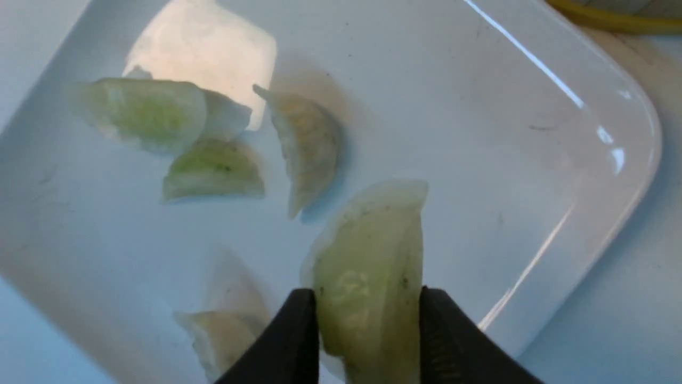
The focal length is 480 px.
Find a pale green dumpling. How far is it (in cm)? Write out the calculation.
Pixel: (211, 171)
Edges: (168, 170), (257, 167)
Apparent span = sqrt((257 - 168)^2 + (170 - 167)^2) = 89 px
Physical span: about 4.2 cm
Depth = focal length * physical span / apparent span = 480 * 4.2 / 89 = 22.7 cm
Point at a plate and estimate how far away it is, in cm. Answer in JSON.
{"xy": [484, 104], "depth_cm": 20.9}
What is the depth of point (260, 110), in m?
0.23
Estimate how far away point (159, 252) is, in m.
0.23
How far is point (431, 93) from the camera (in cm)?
21.3
